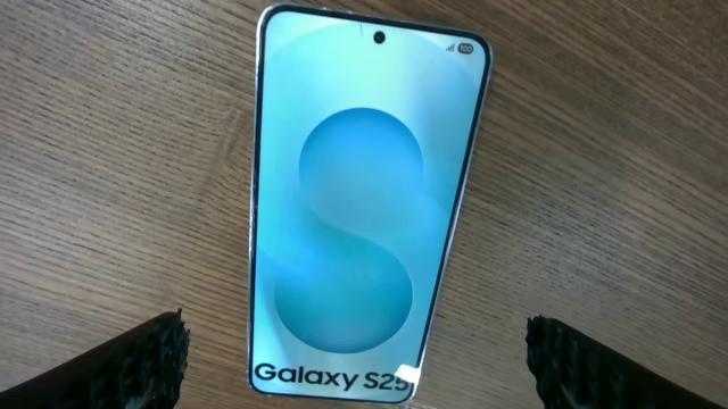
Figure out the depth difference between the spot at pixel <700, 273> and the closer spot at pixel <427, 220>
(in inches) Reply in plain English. The spot at pixel <700, 273> is more remote from the camera than the spot at pixel <427, 220> by 1.1 inches.
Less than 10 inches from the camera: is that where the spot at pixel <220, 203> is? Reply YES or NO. YES
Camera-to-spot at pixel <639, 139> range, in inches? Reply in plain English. Relative to the camera, the spot at pixel <639, 139> sits at a depth of 5.4 inches.
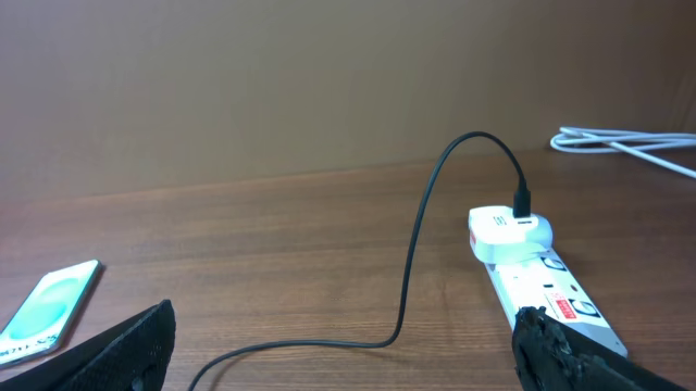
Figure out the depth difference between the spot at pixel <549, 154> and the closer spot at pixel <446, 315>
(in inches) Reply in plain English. The spot at pixel <549, 154> is more remote from the camera than the spot at pixel <446, 315> by 10.4 inches.
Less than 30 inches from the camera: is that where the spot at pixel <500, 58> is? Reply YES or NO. YES
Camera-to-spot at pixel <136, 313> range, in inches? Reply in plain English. Relative to the camera, the spot at pixel <136, 313> sits at a depth of 14.6 inches.
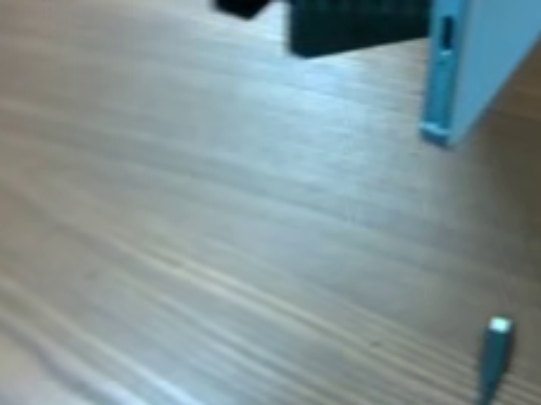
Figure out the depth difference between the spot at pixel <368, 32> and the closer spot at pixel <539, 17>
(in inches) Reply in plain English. The spot at pixel <368, 32> is more remote from the camera than the spot at pixel <539, 17> by 1.2 inches.
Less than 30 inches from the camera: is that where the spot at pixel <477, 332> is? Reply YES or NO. YES
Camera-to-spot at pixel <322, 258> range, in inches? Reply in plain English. Relative to the camera, the spot at pixel <322, 258> sits at a depth of 17.0 inches.
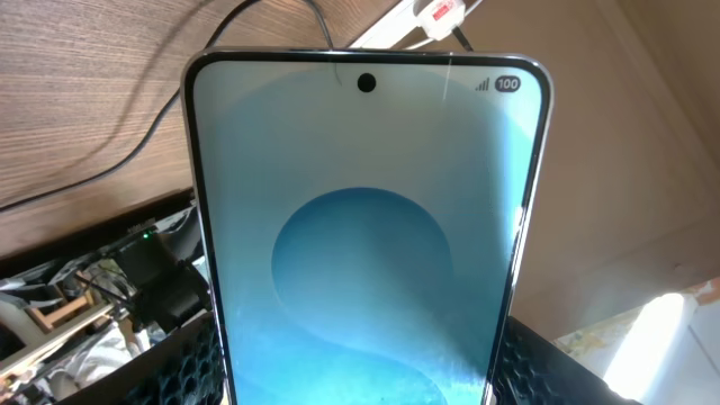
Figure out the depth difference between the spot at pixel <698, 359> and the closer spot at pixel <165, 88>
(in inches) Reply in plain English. The spot at pixel <698, 359> is more remote from the camera than the spot at pixel <165, 88> by 76.6 inches.
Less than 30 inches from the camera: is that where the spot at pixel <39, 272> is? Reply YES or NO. YES
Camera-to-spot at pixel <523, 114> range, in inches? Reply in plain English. Relative to the camera, the spot at pixel <523, 114> sits at a depth of 2.8 inches.
